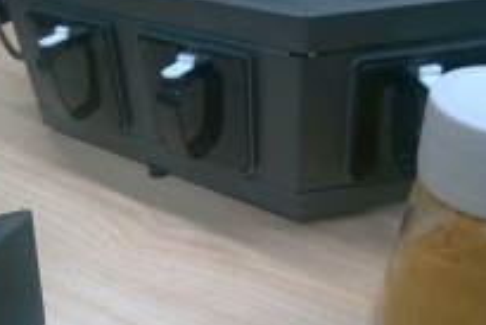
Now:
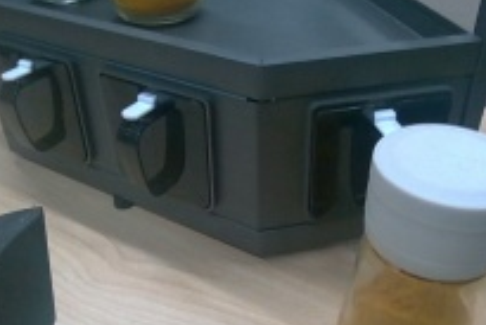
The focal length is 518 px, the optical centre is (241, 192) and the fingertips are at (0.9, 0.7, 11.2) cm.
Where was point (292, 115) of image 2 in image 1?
[336, 70]
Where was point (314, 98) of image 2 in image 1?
[358, 52]
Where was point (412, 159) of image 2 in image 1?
[472, 95]
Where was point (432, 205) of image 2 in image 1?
out of view
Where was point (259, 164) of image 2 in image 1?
[300, 123]
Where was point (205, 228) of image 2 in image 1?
[241, 195]
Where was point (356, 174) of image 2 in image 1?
[397, 135]
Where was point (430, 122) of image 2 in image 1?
[485, 64]
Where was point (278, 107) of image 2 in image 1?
[321, 62]
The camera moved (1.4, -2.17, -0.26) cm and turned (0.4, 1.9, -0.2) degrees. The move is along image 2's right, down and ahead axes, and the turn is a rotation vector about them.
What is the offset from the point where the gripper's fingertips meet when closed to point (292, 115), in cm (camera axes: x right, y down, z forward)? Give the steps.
Match in image 1: (336, 70)
Lens distortion: small
With the camera's turn undone = (336, 70) rotated by (-0.4, -1.9, 0.2) degrees = (319, 75)
Parallax in y = 75 - 115 = -40 px
Pixels from centre = 75 - 192 = -117 px
Depth = (focal length · move down - pixels from centre · move ahead) / parallax = (518 · (-2.17) - (-117) · (-0.26)) / (-40) = (-1124.06 - 30.42) / (-40) = -1154.48 / (-40) = 28.9 cm
Right of the camera = (x - centre x) · depth / focal length = (292 - 241) · 28.9 / 518 = 2.8 cm
Down from the camera = (y - centre y) · depth / focal length = (115 - 192) · 28.9 / 518 = -4.3 cm
Offset = (right, down, depth) - fingertips = (2.8, -4.3, 28.9) - (0.9, 0.7, 11.2) = (1.9, -5.0, 17.7) cm
Between the fingers? no
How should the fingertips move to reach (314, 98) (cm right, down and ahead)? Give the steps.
Match in image 1: (358, 52)
Lens distortion: small
With the camera's turn undone = (358, 52) rotated by (-0.4, -1.9, 0.2) degrees = (340, 57)
Parallax in y = 57 - 98 = -41 px
Pixels from centre = 57 - 192 = -135 px
Depth = (focal length · move down - pixels from centre · move ahead) / parallax = (518 · (-2.17) - (-135) · (-0.26)) / (-41) = (-1124.06 - 35.1) / (-41) = -1159.16 / (-41) = 28.3 cm
Right of the camera = (x - centre x) · depth / focal length = (314 - 241) · 28.3 / 518 = 4.0 cm
Down from the camera = (y - centre y) · depth / focal length = (98 - 192) · 28.3 / 518 = -5.1 cm
Offset = (right, down, depth) - fingertips = (4.0, -5.1, 28.3) - (0.9, 0.7, 11.2) = (3.1, -5.8, 17.1) cm
Between the fingers? no
